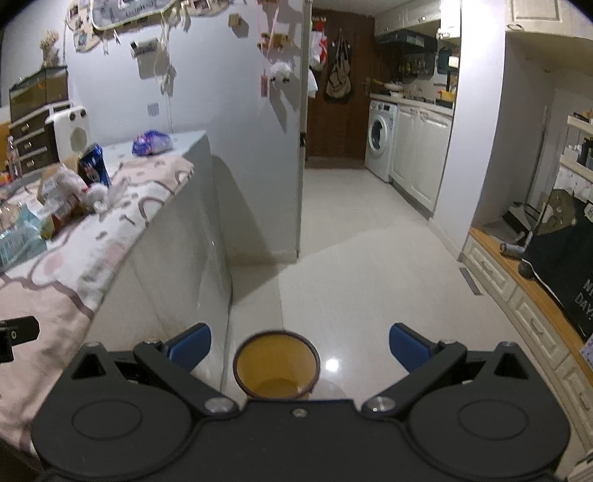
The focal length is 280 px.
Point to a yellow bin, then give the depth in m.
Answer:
(276, 367), 0.914 m

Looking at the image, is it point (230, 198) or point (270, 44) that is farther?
point (230, 198)

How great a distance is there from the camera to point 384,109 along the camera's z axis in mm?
2473

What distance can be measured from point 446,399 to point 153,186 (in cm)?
57.4

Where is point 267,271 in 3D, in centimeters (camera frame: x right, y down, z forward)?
(-19.2, 7.3, 149.2)

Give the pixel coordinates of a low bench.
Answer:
(537,296)

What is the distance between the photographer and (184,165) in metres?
0.632

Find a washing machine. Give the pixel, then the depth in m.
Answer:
(379, 138), 2.648 m

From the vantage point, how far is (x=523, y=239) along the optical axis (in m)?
1.281

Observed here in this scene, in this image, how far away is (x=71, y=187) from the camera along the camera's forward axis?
358mm

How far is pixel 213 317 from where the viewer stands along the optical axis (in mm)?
902

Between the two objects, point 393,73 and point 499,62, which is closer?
point 499,62

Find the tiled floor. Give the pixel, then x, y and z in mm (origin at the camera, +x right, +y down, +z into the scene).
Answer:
[370, 267], at (390, 56, 1548)

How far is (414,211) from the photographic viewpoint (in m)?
2.210

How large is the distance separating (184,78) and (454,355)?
130.6 centimetres

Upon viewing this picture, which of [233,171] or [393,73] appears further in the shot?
[393,73]

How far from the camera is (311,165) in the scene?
3131mm

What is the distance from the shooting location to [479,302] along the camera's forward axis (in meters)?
1.301

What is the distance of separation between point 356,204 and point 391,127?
95.0 cm

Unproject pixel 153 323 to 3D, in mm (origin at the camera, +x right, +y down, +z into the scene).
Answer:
(-262, 115, 425)

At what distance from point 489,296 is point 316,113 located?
2.687 metres
